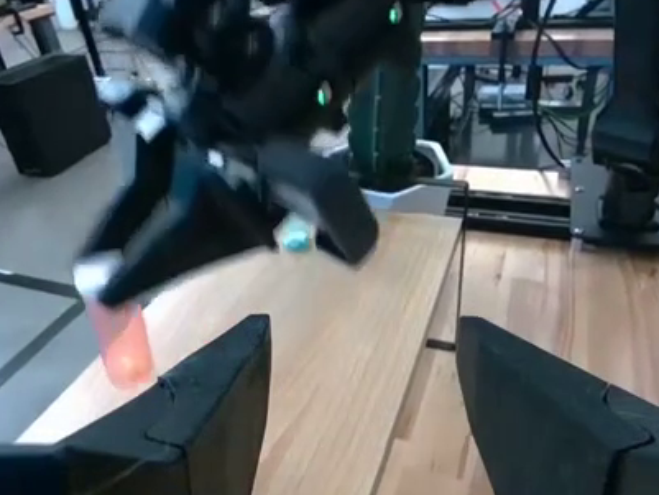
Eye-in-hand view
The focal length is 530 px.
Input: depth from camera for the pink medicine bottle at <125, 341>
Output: In camera coordinates, the pink medicine bottle at <125, 341> has a depth of 25.6 centimetres.
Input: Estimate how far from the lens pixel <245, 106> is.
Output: By my estimate, pixel <245, 106> is 24.4 centimetres from the camera.
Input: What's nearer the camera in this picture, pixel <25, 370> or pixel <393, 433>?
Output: Between pixel <25, 370> and pixel <393, 433>, the lens is nearest to pixel <393, 433>.
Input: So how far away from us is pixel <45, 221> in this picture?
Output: Along the camera's viewing axis, pixel <45, 221> is 267.2 centimetres out.
